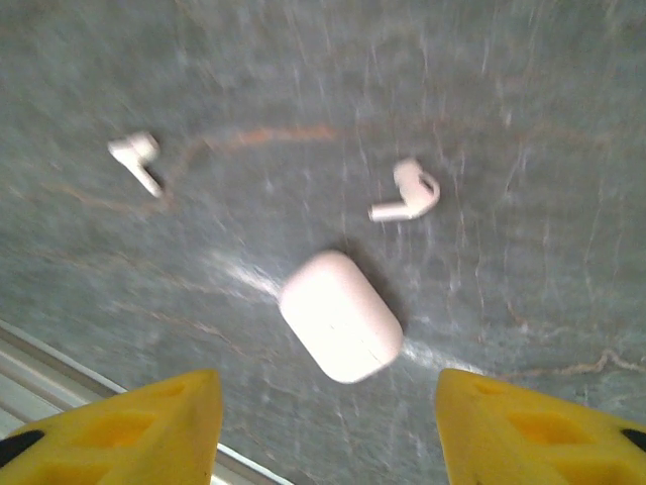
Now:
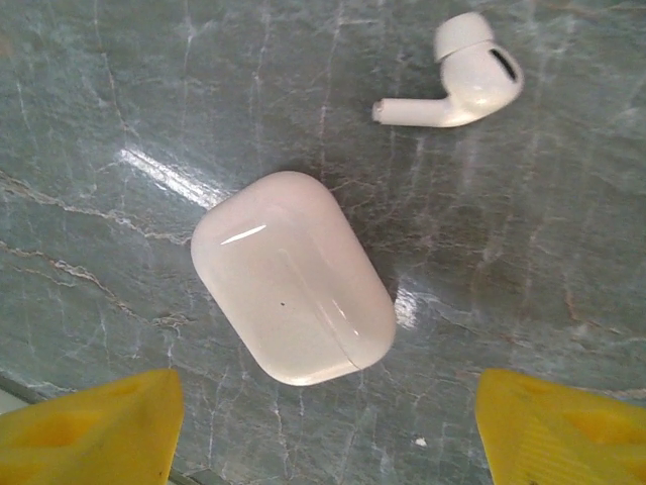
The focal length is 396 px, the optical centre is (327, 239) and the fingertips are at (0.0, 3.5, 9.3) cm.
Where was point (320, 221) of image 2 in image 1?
[348, 278]
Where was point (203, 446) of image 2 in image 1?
[293, 450]
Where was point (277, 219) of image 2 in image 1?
[323, 279]
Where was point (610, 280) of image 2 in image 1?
[531, 293]
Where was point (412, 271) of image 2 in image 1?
[410, 302]
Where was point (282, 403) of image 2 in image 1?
[342, 407]
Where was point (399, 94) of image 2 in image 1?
[382, 202]
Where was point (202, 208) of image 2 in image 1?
[282, 280]
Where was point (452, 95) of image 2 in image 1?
[407, 202]
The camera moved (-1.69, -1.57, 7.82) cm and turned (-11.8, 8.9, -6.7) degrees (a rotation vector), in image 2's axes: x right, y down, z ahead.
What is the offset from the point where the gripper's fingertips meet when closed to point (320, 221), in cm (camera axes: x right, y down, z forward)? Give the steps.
Same point in image 1: (348, 278)
Lens distortion: small
Corrected for the turn = (348, 278) rotated by (11.8, -8.9, 6.7) degrees = (286, 195)
Parallax in x = 286 - 320 = -34 px
Pixels from centre = 286 - 327 = -41 px
Depth = (focal length * move right - pixels from centre * move ahead) / parallax = (396 * (-1.69) - (-41) * 7.82) / (-34) = (-669.24 - (-320.62)) / (-34) = -348.62 / (-34) = 10.3 cm
Right of the camera = (x - centre x) * depth / focal length = (320 - 327) * 10.3 / 396 = -0.2 cm
Down from the camera = (y - centre y) * depth / focal length = (221 - 239) * 10.3 / 396 = -0.5 cm
Offset = (right, down, depth) - fingertips = (-0.2, -0.5, 10.3) - (0.0, 3.5, 9.3) = (-0.2, -4.0, 1.0) cm
If I closed now, would that point be between the fingertips? no
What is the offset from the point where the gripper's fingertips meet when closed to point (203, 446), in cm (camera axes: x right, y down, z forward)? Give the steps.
Same point in image 1: (293, 450)
Lens distortion: small
Corrected for the turn = (293, 450) rotated by (11.8, -8.9, 6.7) degrees = (216, 350)
Parallax in y = 350 - 446 = -96 px
Pixels from centre = 350 - 239 = 111 px
Depth = (focal length * move down - pixels from centre * move ahead) / parallax = (396 * (-1.57) - 111 * 7.82) / (-96) = (-621.72 - 868.02) / (-96) = -1489.74 / (-96) = 15.5 cm
Right of the camera = (x - centre x) * depth / focal length = (203 - 327) * 15.5 / 396 = -4.9 cm
Down from the camera = (y - centre y) * depth / focal length = (446 - 239) * 15.5 / 396 = 8.1 cm
Offset = (right, down, depth) - fingertips = (-4.9, 8.1, 15.5) - (0.0, 3.5, 9.3) = (-4.9, 4.6, 6.2) cm
If I closed now, would that point be between the fingertips? no
